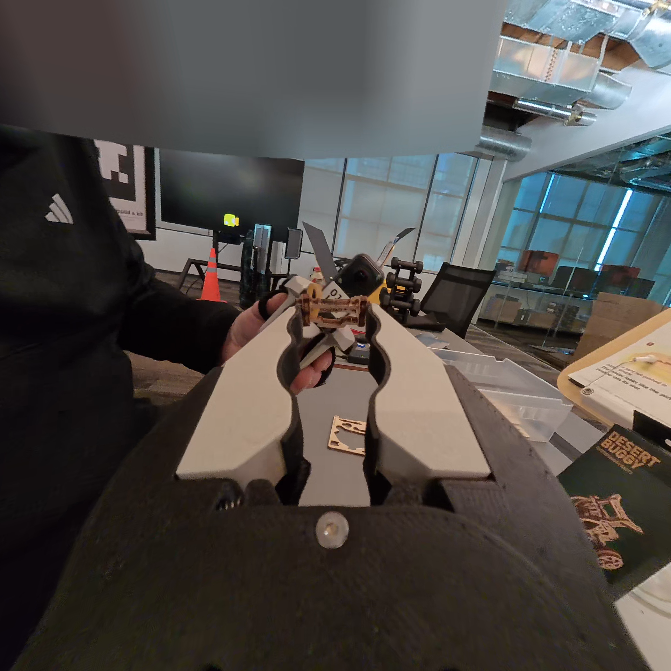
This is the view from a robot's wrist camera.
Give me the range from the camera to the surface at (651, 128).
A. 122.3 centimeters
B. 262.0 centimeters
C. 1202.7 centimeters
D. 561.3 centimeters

B. 262.0 centimeters

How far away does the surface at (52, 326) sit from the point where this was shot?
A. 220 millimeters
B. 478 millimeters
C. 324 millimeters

A. 220 millimeters

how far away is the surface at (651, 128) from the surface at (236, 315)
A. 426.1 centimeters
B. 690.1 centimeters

A. 426.1 centimeters

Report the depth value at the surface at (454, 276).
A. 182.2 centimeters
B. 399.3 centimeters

A. 182.2 centimeters

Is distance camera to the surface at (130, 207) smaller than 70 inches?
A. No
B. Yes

B. Yes

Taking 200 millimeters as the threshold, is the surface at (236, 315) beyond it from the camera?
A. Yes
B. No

A. Yes

